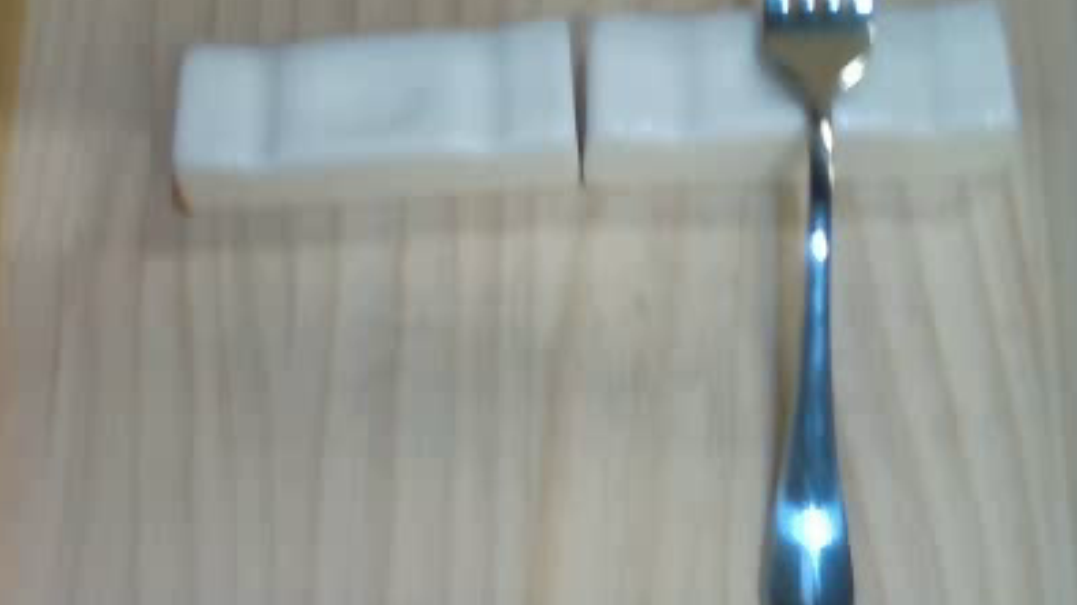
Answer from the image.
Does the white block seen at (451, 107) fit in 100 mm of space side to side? yes
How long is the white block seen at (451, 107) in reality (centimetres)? Around 10.3 cm, longest side.
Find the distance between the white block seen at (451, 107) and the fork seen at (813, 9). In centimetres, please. They're about 9.3 cm apart.
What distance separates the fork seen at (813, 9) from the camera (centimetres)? Looks like 41.4 cm.
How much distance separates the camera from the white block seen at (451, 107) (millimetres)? It's roughly 425 mm from the lens.
